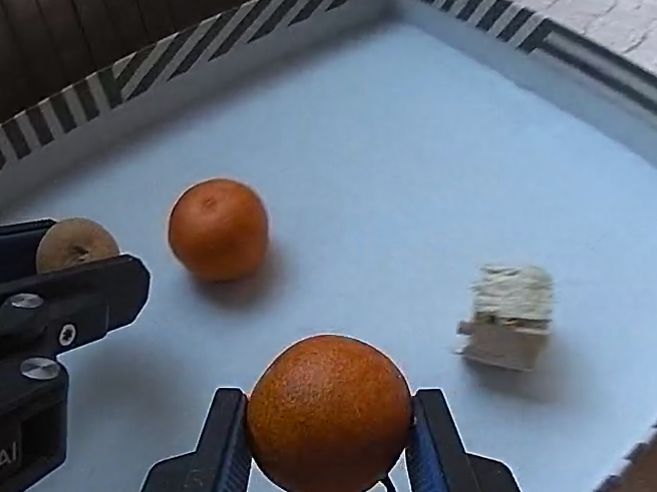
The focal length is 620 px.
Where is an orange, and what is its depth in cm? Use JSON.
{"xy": [330, 415], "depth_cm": 10.5}
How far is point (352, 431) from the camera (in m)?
0.105
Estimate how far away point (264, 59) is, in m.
0.271
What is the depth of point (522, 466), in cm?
14.6
